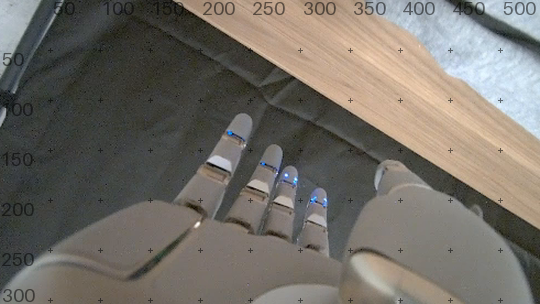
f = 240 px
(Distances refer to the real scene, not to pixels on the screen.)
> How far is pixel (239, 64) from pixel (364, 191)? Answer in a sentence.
Taking depth into account, pixel (239, 64) and pixel (364, 191) are 31.0 cm apart.
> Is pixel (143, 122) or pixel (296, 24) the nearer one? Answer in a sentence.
From the camera's viewpoint, the closer of pixel (143, 122) and pixel (296, 24) is pixel (296, 24).
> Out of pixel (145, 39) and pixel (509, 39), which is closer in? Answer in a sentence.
Of pixel (145, 39) and pixel (509, 39), the one in front from the camera's view is pixel (509, 39).
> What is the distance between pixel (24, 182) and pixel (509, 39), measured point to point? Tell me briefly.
The distance separating pixel (24, 182) and pixel (509, 39) is roughly 63.2 cm.
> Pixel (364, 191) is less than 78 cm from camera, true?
Yes
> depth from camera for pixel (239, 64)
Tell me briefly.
Along the camera's viewing axis, pixel (239, 64) is 45.4 cm out.
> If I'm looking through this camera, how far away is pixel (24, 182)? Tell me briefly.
The camera is separated from pixel (24, 182) by 45.1 cm.
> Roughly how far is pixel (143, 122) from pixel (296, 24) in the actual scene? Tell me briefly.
The straight-line distance between pixel (143, 122) and pixel (296, 24) is 30.2 cm.
